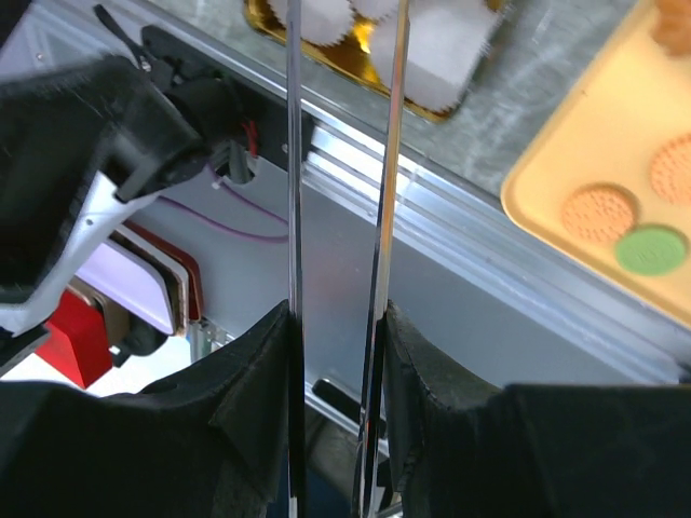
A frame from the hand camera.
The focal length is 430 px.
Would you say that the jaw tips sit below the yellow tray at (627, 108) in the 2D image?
yes
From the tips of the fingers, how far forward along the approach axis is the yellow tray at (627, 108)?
16.8 centimetres
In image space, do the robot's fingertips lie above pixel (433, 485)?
yes
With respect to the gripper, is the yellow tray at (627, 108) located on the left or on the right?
right
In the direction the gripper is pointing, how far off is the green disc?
12.5 centimetres
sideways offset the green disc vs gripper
22.7 centimetres to the right
